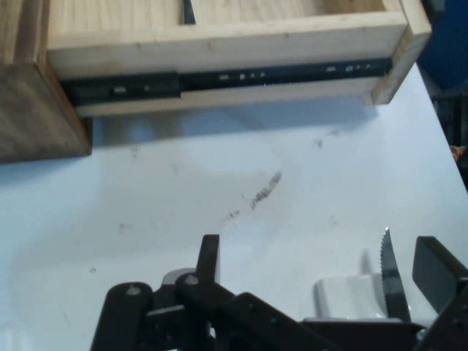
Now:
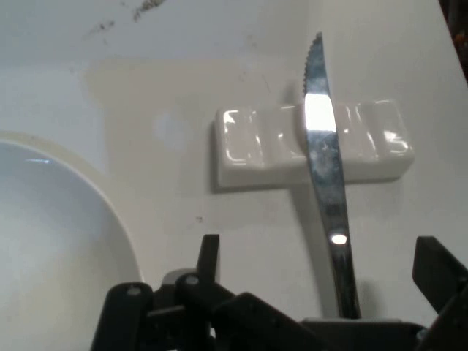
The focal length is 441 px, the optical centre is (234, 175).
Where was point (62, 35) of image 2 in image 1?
[207, 223]
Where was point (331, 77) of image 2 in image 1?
[393, 246]
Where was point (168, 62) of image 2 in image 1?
[279, 240]
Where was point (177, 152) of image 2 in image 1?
[294, 310]
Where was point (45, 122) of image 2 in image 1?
hidden
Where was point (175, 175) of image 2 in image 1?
hidden
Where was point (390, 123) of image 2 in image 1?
hidden
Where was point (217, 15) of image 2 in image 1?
[308, 201]
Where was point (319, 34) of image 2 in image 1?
[387, 229]
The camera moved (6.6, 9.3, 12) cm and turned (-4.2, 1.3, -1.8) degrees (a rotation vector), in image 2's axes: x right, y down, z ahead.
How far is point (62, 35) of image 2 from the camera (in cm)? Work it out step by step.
Same point in image 1: (207, 223)
Lens distortion: small
With the camera's turn undone = (207, 223) rotated by (4.2, -1.3, 1.8) degrees = (196, 190)
Parallax in y = 190 - 35 = 155 px
Pixels from centre = 190 - 175 = 15 px
Depth = (focal length * move down - pixels from centre * move ahead) / parallax = (441 * 9.3 - 15 * 12) / 155 = (4101.3 - 180) / 155 = 3921.3 / 155 = 25.3 cm
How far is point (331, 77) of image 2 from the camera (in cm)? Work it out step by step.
Same point in image 1: (393, 246)
Lens distortion: small
With the camera's turn undone = (393, 246) rotated by (4.2, -1.3, 1.8) degrees = (379, 217)
Parallax in y = 217 - 77 = 140 px
Pixels from centre = 217 - 175 = 42 px
Depth = (focal length * move down - pixels from centre * move ahead) / parallax = (441 * 9.3 - 42 * 12) / 140 = (4101.3 - 504) / 140 = 3597.3 / 140 = 25.7 cm
